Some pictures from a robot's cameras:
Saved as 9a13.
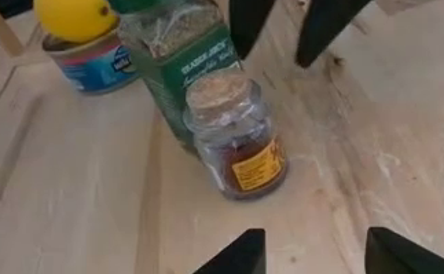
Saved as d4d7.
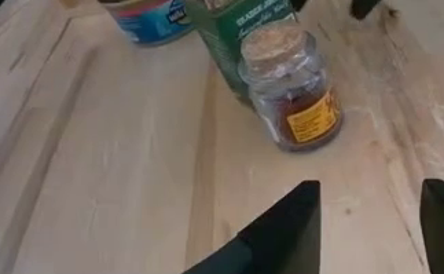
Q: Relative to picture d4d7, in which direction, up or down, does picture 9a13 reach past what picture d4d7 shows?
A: up
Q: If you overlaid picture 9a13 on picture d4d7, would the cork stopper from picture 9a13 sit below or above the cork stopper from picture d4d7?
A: below
